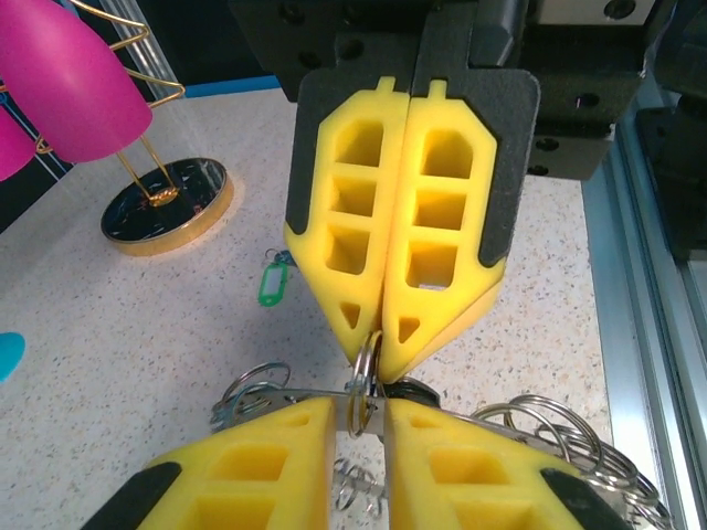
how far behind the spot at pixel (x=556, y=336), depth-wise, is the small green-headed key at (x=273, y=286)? About 9.3 centimetres.
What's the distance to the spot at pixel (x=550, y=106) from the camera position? About 11.9 centimetres.
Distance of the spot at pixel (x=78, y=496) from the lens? About 29.6 centimetres.
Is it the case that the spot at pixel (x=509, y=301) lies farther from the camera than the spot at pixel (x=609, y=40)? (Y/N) Y.
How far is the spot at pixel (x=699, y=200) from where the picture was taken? About 33.9 centimetres.
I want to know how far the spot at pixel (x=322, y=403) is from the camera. About 8.5 centimetres.
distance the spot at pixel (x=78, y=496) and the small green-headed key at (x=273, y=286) About 20.7 centimetres.
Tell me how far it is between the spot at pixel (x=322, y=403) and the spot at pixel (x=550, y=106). About 10.0 centimetres.
